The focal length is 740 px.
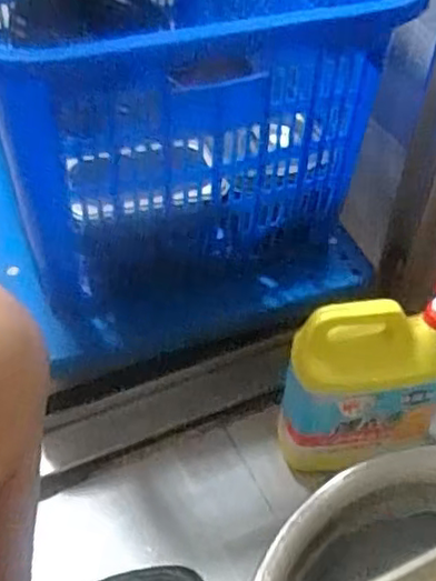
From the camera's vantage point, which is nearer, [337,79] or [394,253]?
[337,79]

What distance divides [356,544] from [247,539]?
0.499 ft

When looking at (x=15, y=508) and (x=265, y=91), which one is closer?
(x=15, y=508)

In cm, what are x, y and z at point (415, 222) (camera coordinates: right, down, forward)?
(25.3, -8.7, 94.7)

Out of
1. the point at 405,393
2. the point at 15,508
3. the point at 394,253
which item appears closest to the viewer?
the point at 15,508

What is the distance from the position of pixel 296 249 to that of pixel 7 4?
63.4 cm

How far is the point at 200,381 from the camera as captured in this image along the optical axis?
0.974 meters

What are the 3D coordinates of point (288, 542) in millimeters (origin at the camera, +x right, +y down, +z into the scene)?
(70, 250, 732)

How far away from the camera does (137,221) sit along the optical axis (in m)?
0.780

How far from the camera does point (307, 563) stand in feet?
2.440

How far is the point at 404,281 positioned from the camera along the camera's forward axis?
95.9 cm

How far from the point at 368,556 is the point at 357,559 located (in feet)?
0.042

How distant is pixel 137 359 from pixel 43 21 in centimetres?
63.9

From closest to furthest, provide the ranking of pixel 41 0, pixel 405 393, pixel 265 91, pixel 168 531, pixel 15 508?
pixel 15 508
pixel 265 91
pixel 405 393
pixel 168 531
pixel 41 0

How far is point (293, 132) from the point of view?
0.793 meters

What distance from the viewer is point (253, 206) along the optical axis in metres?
0.839

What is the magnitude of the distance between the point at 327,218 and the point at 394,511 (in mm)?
351

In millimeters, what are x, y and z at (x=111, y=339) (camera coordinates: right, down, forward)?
(-128, 59, 886)

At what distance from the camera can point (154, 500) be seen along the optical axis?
2.948 ft

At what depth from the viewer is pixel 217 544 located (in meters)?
0.874

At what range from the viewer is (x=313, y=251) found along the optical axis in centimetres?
91.4

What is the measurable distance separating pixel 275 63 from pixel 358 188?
1.146ft
